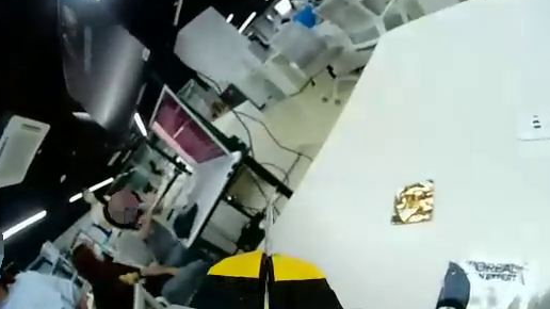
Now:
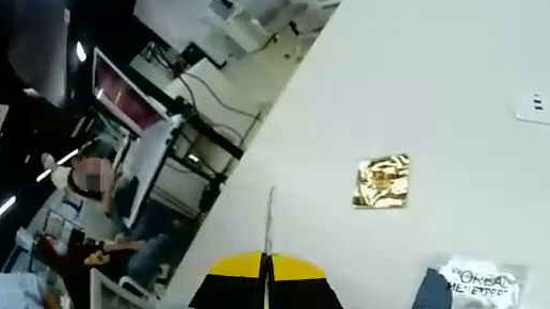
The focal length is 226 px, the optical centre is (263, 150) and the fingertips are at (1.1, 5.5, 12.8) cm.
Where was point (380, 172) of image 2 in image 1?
[412, 195]
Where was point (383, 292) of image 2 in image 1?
[415, 297]
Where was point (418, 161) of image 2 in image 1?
[440, 183]
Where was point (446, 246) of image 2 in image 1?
[466, 248]
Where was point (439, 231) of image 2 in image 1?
[459, 236]
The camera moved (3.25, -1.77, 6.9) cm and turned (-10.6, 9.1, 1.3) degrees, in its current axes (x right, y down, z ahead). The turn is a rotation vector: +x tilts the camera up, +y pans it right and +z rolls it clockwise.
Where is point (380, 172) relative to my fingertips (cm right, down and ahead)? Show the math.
Same point in image 1: (412, 195)
Lens distortion: too large to triangulate
Depth by eye ~ 23.2 cm
Right of the camera ~ 13.4 cm
Down from the camera ~ 2.6 cm
From the fingertips = (right, down, depth) - fingertips = (13.4, 2.6, 23.2) - (1.1, 5.5, 12.8) = (12.3, -2.9, 10.4) cm
Would closing now pinch that exact spot? no
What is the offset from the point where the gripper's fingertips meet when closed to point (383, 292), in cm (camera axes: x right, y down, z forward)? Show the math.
Same point in image 1: (415, 297)
Lens distortion: too large to triangulate
Depth by eye ~ 15.6 cm
Right of the camera ~ 11.1 cm
Down from the camera ~ 13.1 cm
From the fingertips = (right, down, depth) - fingertips = (11.1, 13.1, 15.6) - (1.1, 5.5, 12.8) = (10.0, 7.6, 2.8) cm
Would closing now pinch that exact spot? no
